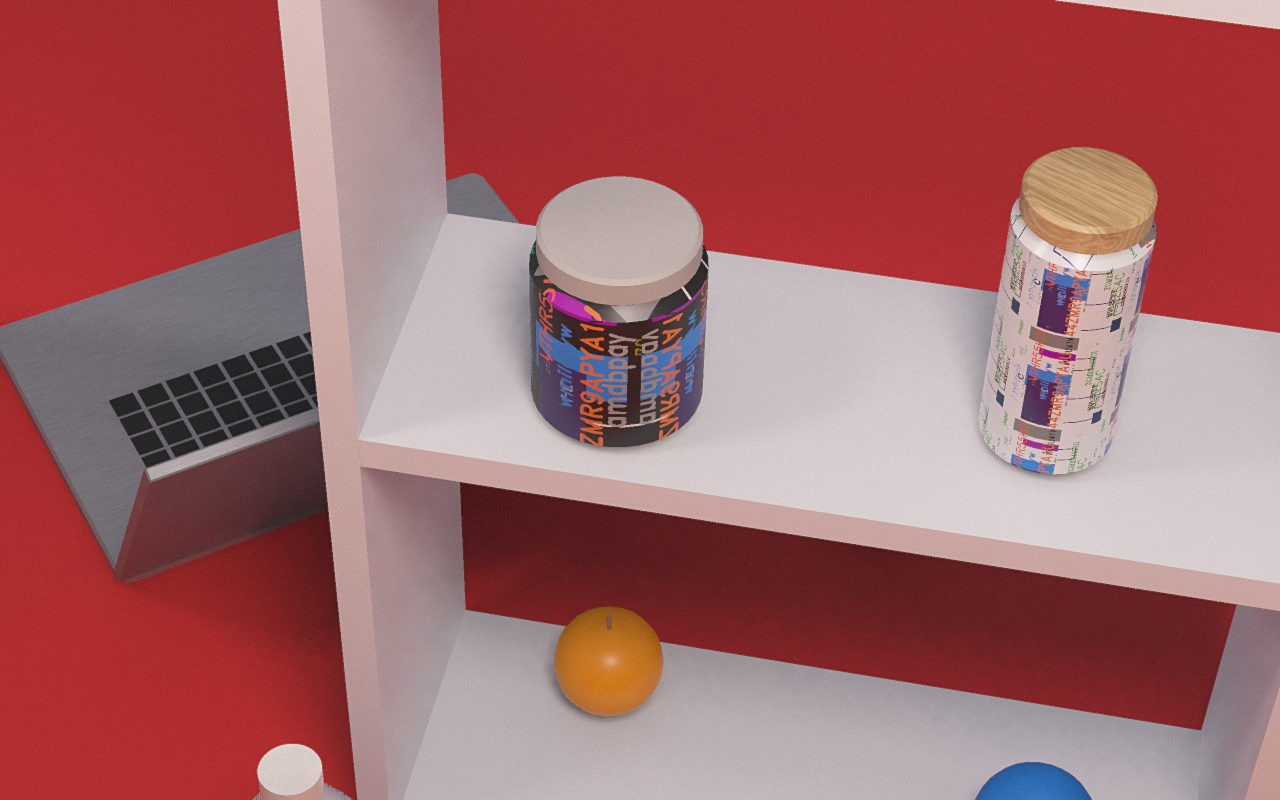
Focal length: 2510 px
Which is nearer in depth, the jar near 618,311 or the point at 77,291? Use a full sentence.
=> Of the point at 77,291 and the jar near 618,311, the one nearer the lens is the jar near 618,311.
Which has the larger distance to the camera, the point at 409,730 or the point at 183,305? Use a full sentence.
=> Comparing how far the point at 409,730 and the point at 183,305 are from the camera, the farther is the point at 183,305.
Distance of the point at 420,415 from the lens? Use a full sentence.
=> The distance from the camera to the point at 420,415 is 3.8 ft.
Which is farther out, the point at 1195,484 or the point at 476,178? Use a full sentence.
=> From the camera's viewpoint, the farther of the point at 1195,484 and the point at 476,178 is the point at 476,178.
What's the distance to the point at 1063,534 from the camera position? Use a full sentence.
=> The distance between the camera and the point at 1063,534 comes out to 3.6 ft.
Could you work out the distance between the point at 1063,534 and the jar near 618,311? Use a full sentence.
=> The estimated distance from the jar near 618,311 to the point at 1063,534 is 0.7 ft.
